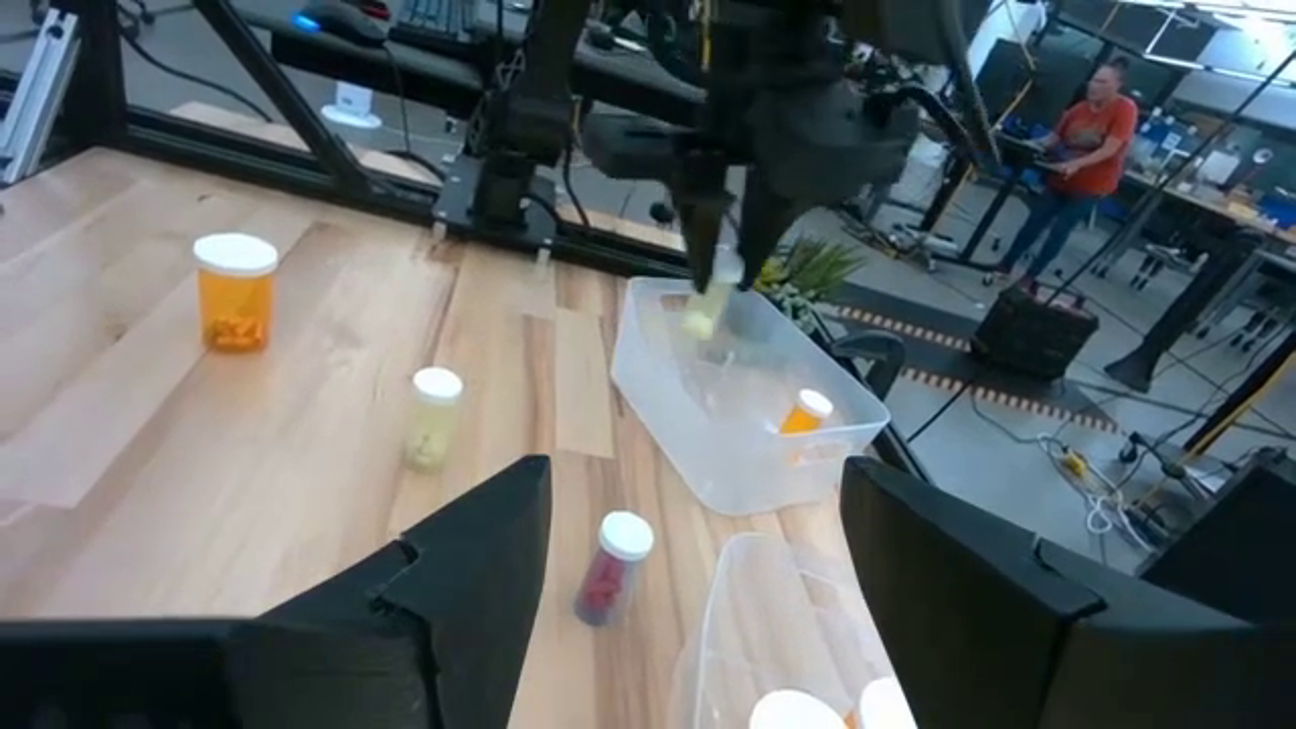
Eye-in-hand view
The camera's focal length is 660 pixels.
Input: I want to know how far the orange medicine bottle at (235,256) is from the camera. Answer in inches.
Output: 15.6 inches.
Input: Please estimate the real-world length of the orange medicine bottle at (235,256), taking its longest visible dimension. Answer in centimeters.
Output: 7.4 centimeters.
